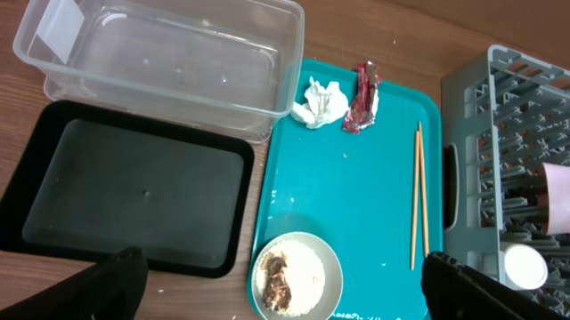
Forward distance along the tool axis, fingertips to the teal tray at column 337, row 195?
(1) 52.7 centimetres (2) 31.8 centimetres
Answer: (2)
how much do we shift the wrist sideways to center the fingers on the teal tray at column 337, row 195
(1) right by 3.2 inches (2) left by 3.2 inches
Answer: (1)
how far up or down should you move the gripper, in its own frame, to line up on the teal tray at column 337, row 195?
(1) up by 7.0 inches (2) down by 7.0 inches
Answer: (2)
